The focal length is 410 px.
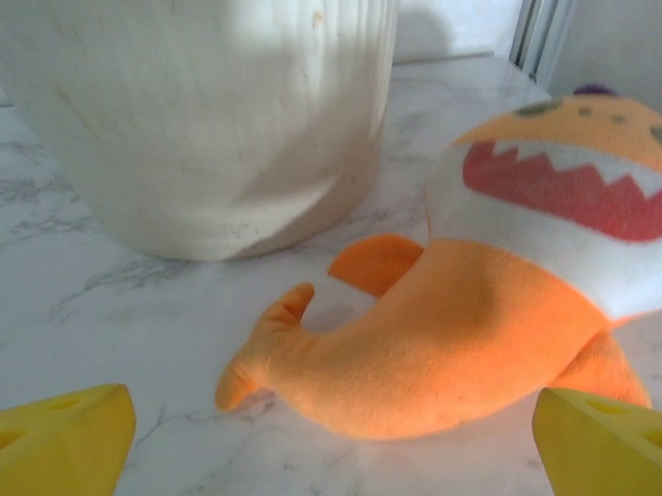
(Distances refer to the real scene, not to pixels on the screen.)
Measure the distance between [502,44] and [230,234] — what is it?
16.13 inches

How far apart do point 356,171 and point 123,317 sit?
15.6cm

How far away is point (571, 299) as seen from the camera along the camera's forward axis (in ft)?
0.46

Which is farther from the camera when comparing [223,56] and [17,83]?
[17,83]

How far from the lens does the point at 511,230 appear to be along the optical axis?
5.81 inches

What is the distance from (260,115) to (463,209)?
0.318ft

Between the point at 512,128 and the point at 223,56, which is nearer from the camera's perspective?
the point at 223,56

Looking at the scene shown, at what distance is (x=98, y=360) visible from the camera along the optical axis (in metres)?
0.20

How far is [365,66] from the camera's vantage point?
0.658ft

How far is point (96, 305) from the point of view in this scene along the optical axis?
8.92 inches

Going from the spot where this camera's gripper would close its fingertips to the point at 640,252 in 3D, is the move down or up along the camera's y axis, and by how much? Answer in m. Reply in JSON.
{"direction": "up", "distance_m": 0.036}

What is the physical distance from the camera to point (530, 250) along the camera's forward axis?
0.14 meters

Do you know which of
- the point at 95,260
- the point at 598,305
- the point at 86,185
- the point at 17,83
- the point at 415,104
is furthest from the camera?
the point at 415,104

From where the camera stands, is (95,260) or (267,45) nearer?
(267,45)

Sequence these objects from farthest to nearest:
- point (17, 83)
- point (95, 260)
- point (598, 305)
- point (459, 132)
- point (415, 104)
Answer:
point (415, 104), point (459, 132), point (95, 260), point (17, 83), point (598, 305)

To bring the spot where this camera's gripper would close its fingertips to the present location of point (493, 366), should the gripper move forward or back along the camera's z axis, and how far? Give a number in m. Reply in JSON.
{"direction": "forward", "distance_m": 0.044}

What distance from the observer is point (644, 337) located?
0.20 metres

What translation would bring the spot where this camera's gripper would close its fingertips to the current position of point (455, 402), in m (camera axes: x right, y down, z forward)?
(0.043, 0.017, 0.049)

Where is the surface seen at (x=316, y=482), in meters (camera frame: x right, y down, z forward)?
(-0.006, 0.092, 0.160)

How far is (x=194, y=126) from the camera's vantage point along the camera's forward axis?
0.17m

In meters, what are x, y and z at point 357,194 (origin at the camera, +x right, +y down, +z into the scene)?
(0.017, -0.037, 0.264)

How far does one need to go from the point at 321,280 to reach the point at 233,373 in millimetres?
75

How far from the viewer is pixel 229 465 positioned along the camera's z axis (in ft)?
0.55

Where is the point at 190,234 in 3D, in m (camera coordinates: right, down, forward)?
(-0.077, -0.010, 0.225)

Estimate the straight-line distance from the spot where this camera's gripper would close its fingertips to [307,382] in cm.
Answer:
7.2

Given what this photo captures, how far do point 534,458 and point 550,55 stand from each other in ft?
1.41

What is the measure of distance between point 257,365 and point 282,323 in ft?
0.07
